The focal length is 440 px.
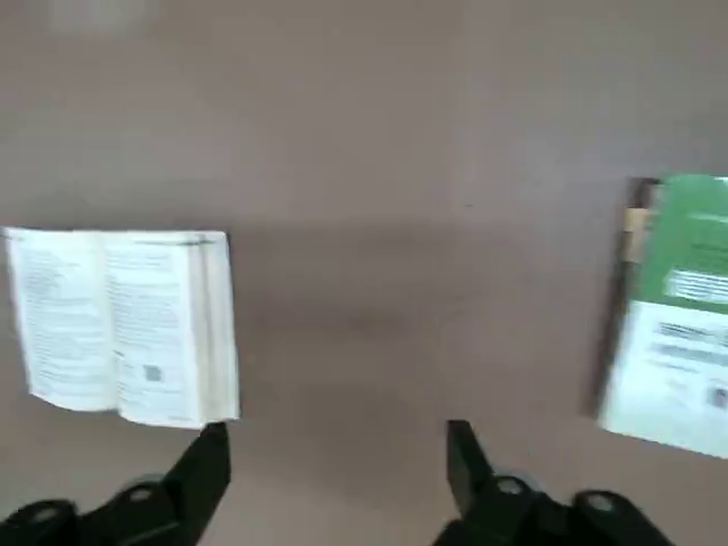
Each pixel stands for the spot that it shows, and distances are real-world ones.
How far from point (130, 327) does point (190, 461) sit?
499 millimetres

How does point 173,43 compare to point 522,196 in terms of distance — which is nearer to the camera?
point 522,196

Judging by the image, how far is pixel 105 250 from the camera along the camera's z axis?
54.6 cm

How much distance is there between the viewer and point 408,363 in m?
0.485

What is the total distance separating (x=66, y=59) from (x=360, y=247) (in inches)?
17.49

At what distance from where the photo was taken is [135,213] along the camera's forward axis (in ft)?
1.820

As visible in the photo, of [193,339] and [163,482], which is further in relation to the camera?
[193,339]

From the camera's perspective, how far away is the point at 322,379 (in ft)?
1.700

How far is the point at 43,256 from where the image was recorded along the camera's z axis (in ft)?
1.818

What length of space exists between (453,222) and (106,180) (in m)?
0.440

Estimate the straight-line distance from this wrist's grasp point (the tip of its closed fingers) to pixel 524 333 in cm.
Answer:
33.6

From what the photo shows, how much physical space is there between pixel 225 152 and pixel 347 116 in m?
0.151

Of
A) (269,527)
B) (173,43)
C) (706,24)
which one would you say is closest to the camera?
(706,24)

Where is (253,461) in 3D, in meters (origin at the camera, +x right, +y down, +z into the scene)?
(-0.145, 0.240, 0.565)

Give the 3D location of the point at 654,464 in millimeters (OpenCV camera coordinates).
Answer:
(285, 187, 430)

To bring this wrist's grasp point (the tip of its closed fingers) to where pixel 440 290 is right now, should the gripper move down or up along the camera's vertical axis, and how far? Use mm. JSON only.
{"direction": "up", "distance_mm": 38}

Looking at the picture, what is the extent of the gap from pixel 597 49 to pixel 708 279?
219 millimetres

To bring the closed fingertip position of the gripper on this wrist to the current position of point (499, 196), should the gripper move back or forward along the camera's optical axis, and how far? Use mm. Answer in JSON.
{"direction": "forward", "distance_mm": 275}

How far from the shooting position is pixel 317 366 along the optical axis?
51.7 cm

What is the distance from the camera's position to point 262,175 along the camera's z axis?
0.498 m

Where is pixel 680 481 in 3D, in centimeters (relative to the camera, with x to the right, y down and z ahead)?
(30.7, 20.2, 42.6)

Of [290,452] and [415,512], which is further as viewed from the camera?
[290,452]

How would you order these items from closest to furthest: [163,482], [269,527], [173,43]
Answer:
[163,482] < [173,43] < [269,527]

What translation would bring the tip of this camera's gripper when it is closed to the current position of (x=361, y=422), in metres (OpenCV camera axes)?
(0.004, 0.118, 0.358)

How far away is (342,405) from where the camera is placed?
1.694 feet

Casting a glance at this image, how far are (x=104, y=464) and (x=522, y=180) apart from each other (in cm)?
68.8

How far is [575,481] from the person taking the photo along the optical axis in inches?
17.92
